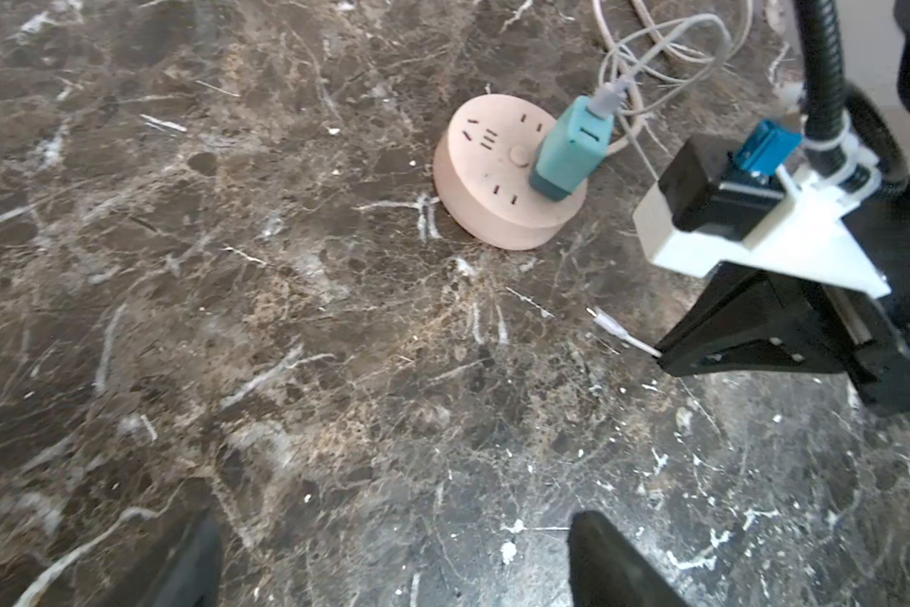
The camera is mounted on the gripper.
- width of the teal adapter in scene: 32 millimeters
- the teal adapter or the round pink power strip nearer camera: the teal adapter
